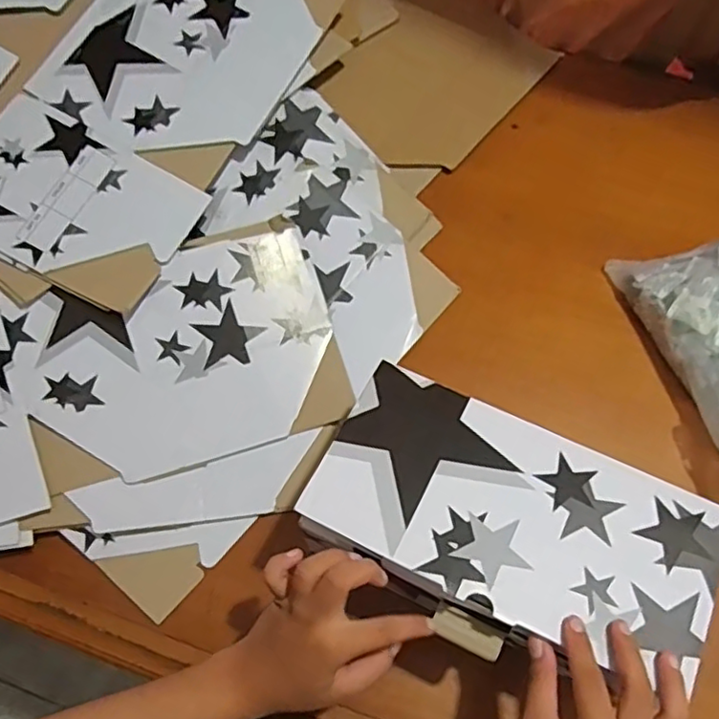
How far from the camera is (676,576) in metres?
0.412

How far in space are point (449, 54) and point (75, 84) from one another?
0.409 metres

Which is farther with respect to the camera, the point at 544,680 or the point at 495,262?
the point at 495,262

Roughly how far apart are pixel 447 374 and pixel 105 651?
39.7cm

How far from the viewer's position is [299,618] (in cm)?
39.0

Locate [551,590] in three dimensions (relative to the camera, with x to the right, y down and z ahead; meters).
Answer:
(0.128, 0.155, 0.403)

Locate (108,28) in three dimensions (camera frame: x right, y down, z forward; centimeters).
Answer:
(-24.4, -31.5, 66.0)

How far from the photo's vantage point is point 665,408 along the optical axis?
0.582 m

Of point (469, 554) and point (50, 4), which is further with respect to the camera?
point (50, 4)

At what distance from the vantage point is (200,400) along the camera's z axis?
0.560m

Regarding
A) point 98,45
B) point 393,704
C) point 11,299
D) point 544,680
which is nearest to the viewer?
point 544,680

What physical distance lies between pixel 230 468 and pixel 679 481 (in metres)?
0.399

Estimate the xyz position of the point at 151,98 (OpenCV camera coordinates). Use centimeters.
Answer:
(-19.8, -24.2, 63.8)

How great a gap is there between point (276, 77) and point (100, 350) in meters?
0.322

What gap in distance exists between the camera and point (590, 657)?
0.367m

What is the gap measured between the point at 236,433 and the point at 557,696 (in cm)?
33.4

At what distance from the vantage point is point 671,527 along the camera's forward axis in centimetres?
43.2

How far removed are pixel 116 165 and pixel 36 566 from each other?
0.370 m

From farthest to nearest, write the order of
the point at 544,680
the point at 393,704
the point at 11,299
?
the point at 11,299
the point at 393,704
the point at 544,680

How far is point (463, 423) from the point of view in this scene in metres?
0.473

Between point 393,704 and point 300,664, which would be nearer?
point 300,664

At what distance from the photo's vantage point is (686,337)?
1.897 ft

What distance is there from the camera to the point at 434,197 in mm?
691
